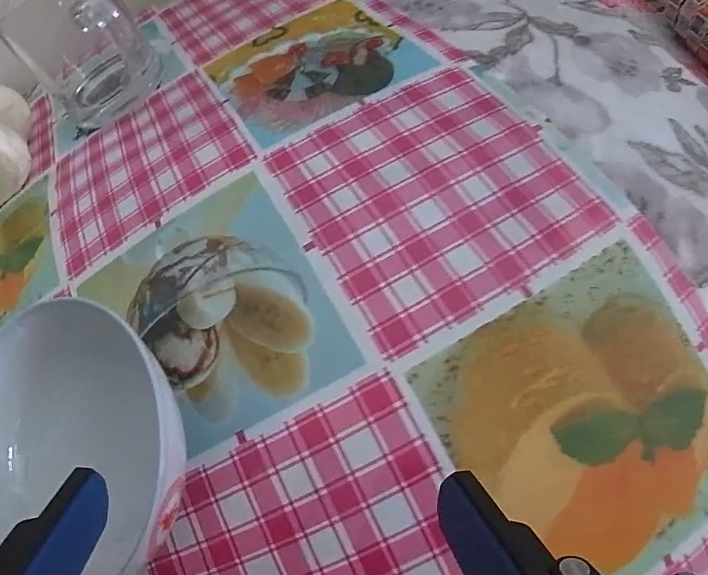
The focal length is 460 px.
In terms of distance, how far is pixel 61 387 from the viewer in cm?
15.0

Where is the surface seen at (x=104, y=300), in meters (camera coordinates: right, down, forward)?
(-0.124, 0.004, 0.204)

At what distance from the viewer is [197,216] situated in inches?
8.39

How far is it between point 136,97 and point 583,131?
0.909 ft

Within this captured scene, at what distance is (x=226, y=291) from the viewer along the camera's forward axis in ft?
0.630

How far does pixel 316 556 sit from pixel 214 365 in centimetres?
8.6

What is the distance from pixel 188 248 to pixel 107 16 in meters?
0.147

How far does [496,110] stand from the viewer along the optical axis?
0.214 meters

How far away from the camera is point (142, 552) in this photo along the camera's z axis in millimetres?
99

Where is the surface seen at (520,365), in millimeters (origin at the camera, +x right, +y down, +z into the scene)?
(62, 27, 158)

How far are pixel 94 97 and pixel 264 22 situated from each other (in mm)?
132

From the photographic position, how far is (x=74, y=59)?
0.230 m

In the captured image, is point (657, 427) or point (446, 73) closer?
point (657, 427)

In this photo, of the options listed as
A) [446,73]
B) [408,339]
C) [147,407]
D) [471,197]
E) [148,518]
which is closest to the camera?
[148,518]

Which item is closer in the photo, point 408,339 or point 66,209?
point 408,339

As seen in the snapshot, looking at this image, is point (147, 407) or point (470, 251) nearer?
point (147, 407)

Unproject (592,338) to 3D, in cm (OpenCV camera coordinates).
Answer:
(9.3, 1.6, 15.8)

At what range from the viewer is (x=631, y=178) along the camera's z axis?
186mm

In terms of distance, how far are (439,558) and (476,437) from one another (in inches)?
1.72

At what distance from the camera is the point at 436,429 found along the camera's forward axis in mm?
153

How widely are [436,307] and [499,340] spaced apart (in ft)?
0.091

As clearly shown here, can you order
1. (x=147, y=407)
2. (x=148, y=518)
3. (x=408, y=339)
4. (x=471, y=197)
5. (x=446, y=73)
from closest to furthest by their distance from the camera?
(x=148, y=518) → (x=147, y=407) → (x=408, y=339) → (x=471, y=197) → (x=446, y=73)

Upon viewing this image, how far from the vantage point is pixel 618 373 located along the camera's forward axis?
0.150m
